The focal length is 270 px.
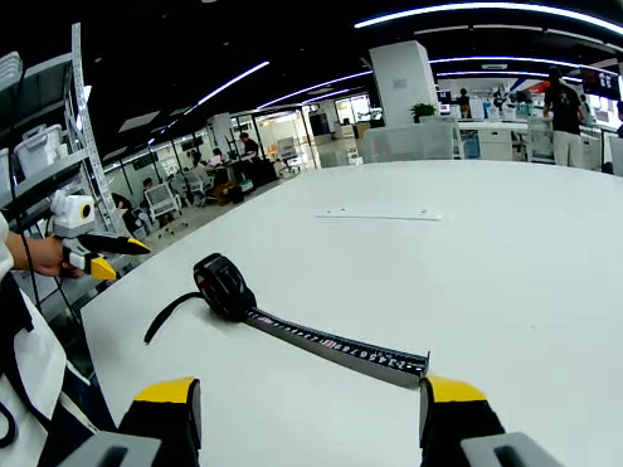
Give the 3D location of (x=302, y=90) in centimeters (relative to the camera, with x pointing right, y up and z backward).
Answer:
(-19.8, 323.0, -535.6)

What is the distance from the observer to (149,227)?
427.4 cm

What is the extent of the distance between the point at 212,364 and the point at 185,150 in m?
6.428

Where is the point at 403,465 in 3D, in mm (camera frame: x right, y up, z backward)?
(65, -161, -125)

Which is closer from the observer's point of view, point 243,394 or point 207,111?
point 243,394

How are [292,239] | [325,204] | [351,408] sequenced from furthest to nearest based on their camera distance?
[325,204], [292,239], [351,408]

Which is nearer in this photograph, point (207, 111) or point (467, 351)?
point (467, 351)

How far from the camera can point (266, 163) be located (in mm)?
5237

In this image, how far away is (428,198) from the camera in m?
0.583

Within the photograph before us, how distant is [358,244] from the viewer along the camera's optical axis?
0.452 metres

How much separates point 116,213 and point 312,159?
4.806 metres

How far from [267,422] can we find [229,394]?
5.7 centimetres

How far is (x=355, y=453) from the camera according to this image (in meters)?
0.144

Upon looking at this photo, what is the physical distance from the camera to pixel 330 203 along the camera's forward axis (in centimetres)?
71.7

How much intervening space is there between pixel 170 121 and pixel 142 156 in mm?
1048

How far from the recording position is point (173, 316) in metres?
0.382

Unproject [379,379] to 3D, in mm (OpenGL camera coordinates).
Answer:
(61, -128, -205)

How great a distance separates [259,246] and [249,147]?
5.508 meters

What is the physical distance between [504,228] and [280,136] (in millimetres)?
5796

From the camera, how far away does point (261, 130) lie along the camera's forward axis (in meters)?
5.628

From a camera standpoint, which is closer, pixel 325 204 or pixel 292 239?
pixel 292 239

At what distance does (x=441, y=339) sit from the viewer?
0.739 ft

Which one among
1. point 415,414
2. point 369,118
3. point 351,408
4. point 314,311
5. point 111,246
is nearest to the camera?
point 415,414
